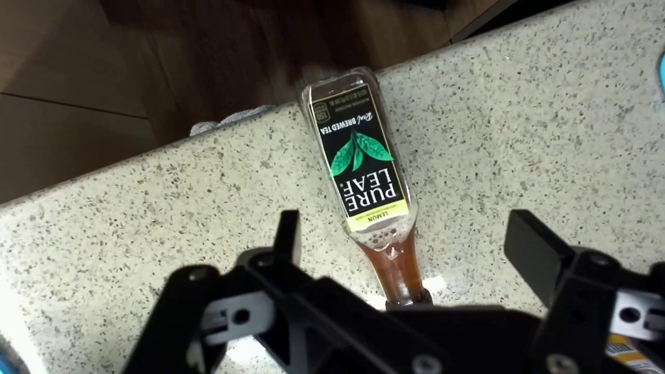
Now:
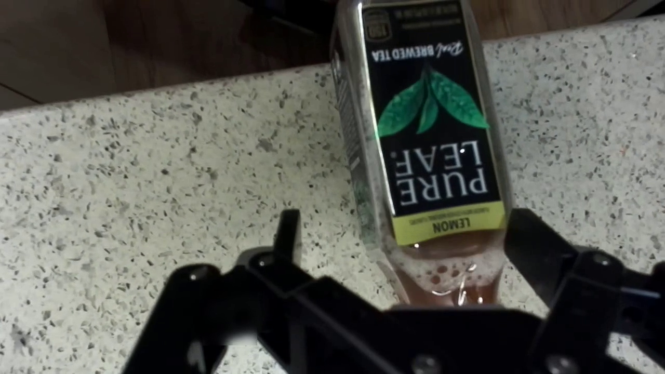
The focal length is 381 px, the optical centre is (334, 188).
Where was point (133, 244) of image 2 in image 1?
[201, 235]
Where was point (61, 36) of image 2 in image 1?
[73, 36]
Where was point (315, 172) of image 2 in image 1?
[298, 176]
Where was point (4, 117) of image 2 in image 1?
[109, 173]
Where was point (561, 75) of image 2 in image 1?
[455, 82]
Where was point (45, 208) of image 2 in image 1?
[148, 222]
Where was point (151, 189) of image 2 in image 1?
[204, 202]
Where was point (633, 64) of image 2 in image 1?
[507, 64]
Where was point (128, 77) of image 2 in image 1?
[134, 53]
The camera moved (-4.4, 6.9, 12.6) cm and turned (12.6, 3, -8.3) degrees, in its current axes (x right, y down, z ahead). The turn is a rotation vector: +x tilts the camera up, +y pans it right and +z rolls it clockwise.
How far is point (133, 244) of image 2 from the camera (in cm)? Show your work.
Match in image 1: (201, 235)
Lens distortion: small
With the camera's turn undone = (201, 235) rotated by (-12.6, -3, 8.3) degrees = (159, 302)
Parallax in y = 302 - 244 = 58 px
Pixels from centre = 302 - 188 = 114 px
Depth = (focal length * move down - pixels from centre * move ahead) / parallax = (381 * 6.9 - 114 * 12.6) / 58 = (2628.9 - 1436.4) / 58 = 1192.5 / 58 = 20.6 cm
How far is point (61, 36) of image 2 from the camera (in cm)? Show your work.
Match in image 1: (73, 36)
Lens distortion: small
With the camera's turn undone = (73, 36) rotated by (-12.6, -3, 8.3) degrees = (81, 88)
Parallax in y = 88 - 36 = 52 px
Pixels from centre = 88 - 188 = -100 px
Depth = (focal length * move down - pixels from centre * move ahead) / parallax = (381 * 6.9 - (-100) * 12.6) / 52 = (2628.9 - (-1260)) / 52 = 3888.9 / 52 = 74.8 cm
